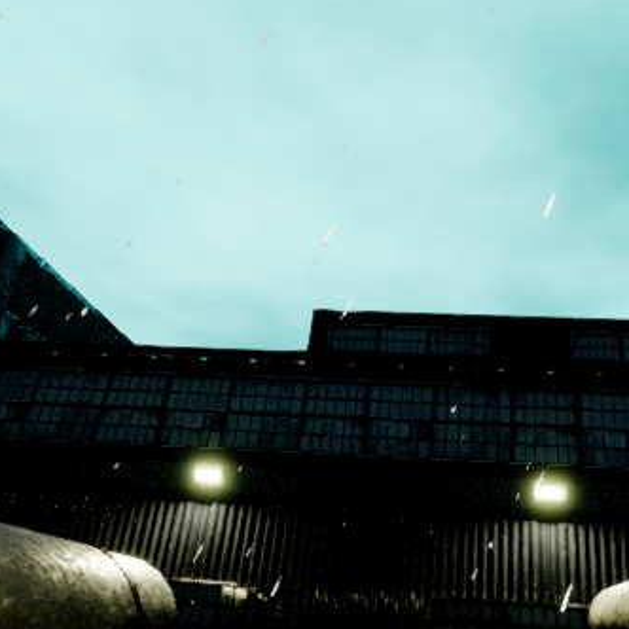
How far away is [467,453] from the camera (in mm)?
10337

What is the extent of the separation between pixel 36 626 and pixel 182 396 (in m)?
6.50

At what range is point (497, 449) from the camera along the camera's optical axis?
10.2 metres

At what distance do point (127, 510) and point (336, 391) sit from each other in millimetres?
4204

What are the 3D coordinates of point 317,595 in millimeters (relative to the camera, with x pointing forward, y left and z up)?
(9583, -71, -4650)

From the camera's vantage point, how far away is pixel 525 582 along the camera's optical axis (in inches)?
352

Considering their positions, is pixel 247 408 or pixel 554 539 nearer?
pixel 554 539

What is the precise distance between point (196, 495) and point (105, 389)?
303cm

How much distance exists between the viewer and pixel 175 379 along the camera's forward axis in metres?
12.3

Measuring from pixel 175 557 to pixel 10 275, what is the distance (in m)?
16.5

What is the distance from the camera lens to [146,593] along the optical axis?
7822mm

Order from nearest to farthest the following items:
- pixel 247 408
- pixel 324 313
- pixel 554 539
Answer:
pixel 554 539
pixel 247 408
pixel 324 313

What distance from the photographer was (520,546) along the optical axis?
30.3 feet

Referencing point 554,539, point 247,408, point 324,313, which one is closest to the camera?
point 554,539

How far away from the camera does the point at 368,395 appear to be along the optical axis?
11310 millimetres

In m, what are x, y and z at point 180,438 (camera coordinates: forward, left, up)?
(11.68, 2.39, -2.40)

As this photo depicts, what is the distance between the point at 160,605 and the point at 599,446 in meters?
7.44

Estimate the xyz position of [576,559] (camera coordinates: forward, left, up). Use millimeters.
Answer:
(8916, -4272, -4021)

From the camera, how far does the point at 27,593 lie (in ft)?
18.7

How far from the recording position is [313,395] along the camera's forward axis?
11.5m

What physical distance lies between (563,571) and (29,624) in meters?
7.42
